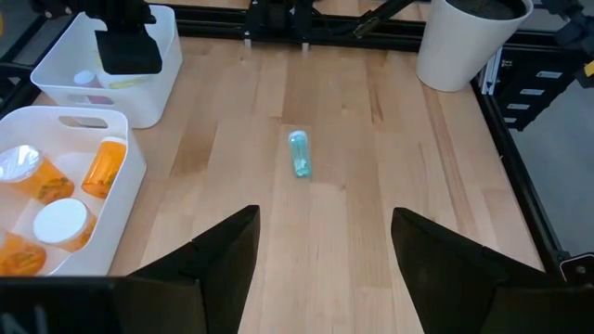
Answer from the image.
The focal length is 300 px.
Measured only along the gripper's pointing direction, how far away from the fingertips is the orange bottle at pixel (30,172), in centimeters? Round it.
20 centimeters
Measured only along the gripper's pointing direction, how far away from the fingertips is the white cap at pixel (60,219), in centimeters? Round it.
16 centimeters
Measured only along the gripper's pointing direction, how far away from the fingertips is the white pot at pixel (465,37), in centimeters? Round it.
37 centimeters
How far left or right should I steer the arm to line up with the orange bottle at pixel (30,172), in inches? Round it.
12 inches left
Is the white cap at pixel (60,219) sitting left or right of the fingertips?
left
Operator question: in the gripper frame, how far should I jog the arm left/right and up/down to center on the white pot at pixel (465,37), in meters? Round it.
0.23 meters right; 0.09 meters up
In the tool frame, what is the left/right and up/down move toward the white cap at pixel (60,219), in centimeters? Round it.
24 centimeters left; 9 centimeters down
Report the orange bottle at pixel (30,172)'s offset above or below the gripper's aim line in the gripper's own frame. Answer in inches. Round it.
2 inches down
